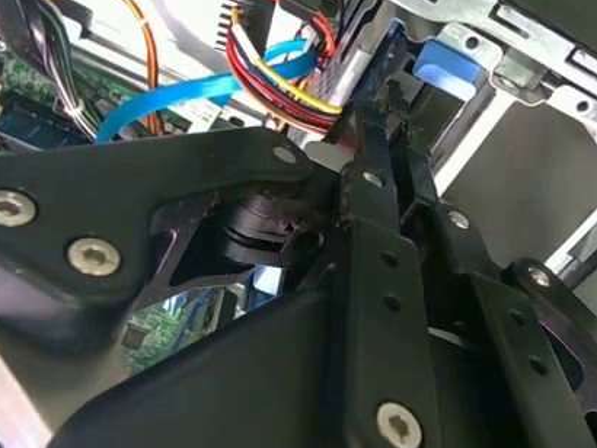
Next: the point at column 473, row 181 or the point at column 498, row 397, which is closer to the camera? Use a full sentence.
Between the point at column 473, row 181 and the point at column 498, row 397, the one that comes first in depth is the point at column 498, row 397.
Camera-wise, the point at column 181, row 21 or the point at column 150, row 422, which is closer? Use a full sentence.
Of the point at column 150, row 422 and the point at column 181, row 21, the one nearer the lens is the point at column 150, row 422.
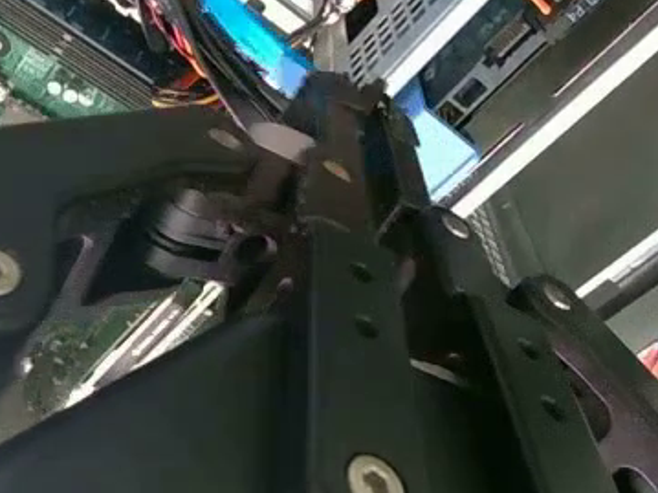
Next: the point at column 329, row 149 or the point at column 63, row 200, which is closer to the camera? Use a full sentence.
Between the point at column 329, row 149 and the point at column 63, row 200, the one that comes first in depth is the point at column 63, row 200.
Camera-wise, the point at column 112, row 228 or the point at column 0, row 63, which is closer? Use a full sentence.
Of the point at column 0, row 63 and the point at column 112, row 228, the one nearer the lens is the point at column 112, row 228.
